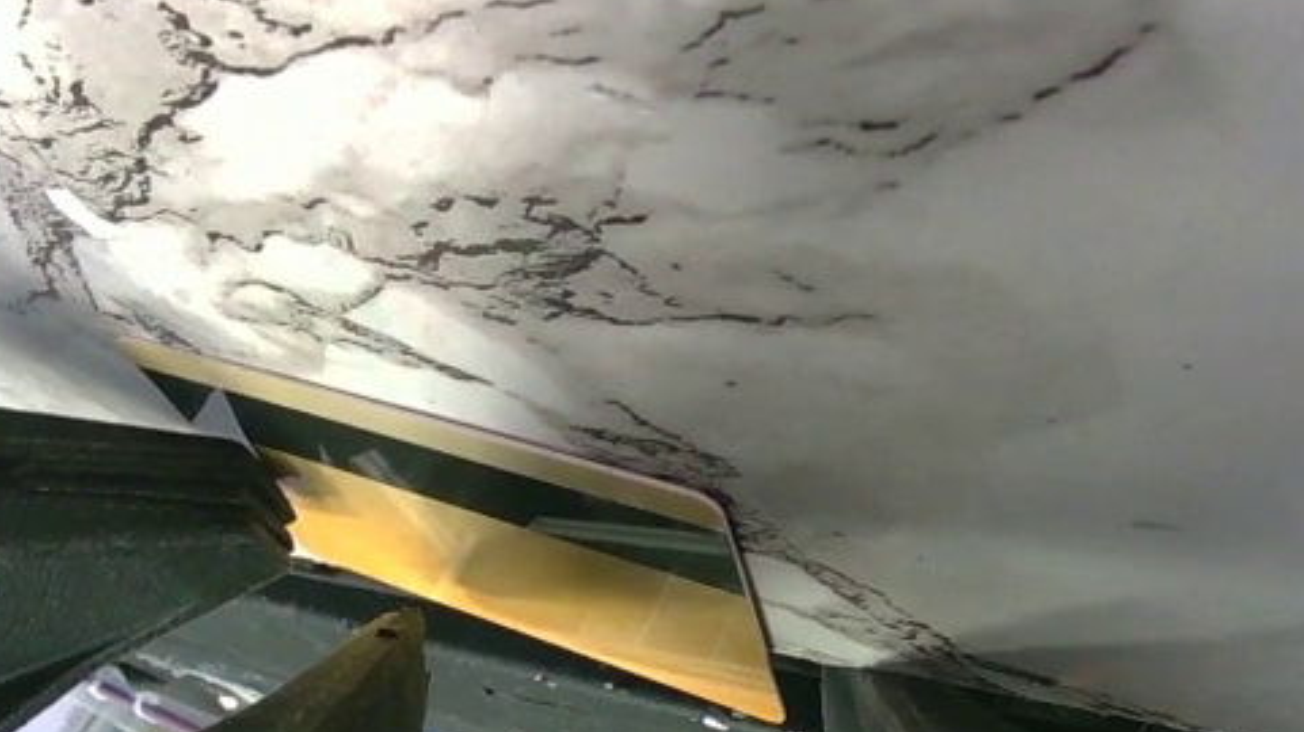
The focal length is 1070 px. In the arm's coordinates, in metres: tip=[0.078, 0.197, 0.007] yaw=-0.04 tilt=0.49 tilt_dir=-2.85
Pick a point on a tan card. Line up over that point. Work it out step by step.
Tan card: pixel (519, 557)
Spot straight below the gripper: (622, 634)
Offset right in the picture ≈ -0.013 m
Offset up in the picture ≈ 0.017 m
Picture right, in the arm's axes = (cos(yaw), sin(yaw)) = (cos(-0.04), sin(-0.04)) = (0.999, -0.040)
Picture up, in the arm's axes = (-sin(yaw), cos(yaw)) = (0.040, 0.999)
Move = offset right × picture right + offset up × picture up = -0.013 × (0.999, -0.040) + 0.017 × (0.040, 0.999) = (-0.012, 0.018) m
Goal = tip + move = (0.078, 0.197) + (-0.012, 0.018) = (0.066, 0.215) m
Distance to move = √((-0.012)² + 0.018²) = 0.022 m
Lined up already (within 0.02 m)? 0.022 ≥ 0.02, so no
